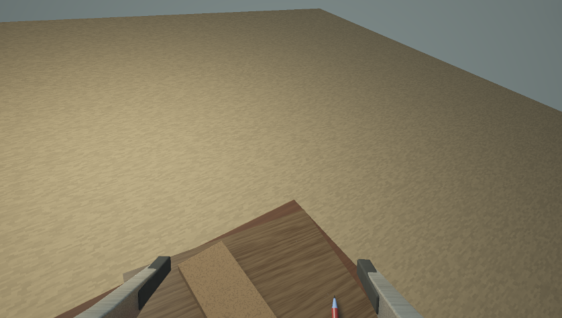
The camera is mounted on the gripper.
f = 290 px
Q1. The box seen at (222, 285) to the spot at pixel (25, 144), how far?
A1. 6.8ft

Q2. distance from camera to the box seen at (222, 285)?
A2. 1.4ft

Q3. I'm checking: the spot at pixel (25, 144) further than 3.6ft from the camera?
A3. Yes

